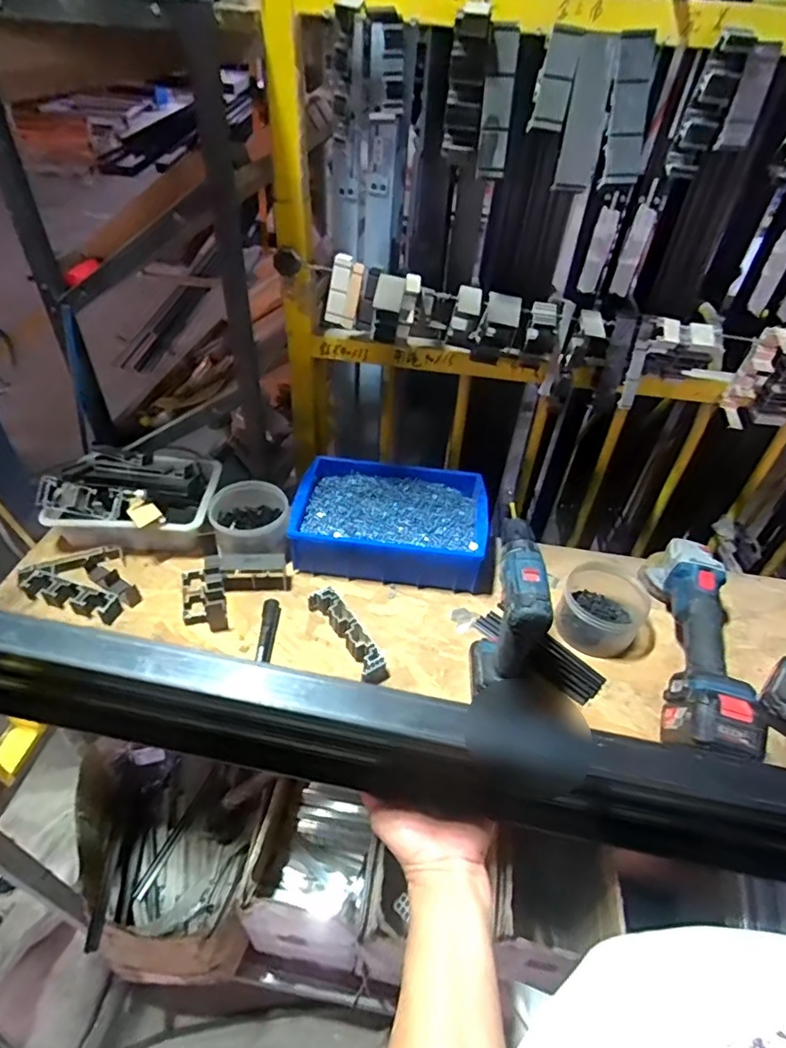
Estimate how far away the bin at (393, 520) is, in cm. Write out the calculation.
Edges: (290, 513), (492, 537)
Physical span ~ 32.8 cm
Span in pixels = sqrt((492 - 290)**2 + (537 - 513)**2) = 203 px
Focal length ~ 550 px
Distance from the camera = focal length * physical span / span in pixels = 550 * 32.8 / 203 = 88.9 cm
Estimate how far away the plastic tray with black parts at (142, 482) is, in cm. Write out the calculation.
Edges: (37, 491), (215, 493)
Physical span ~ 28.6 cm
Span in pixels = sqrt((215 - 37)**2 + (493 - 491)**2) = 178 px
Distance from the camera = focal length * physical span / span in pixels = 550 * 28.6 / 178 = 88.4 cm
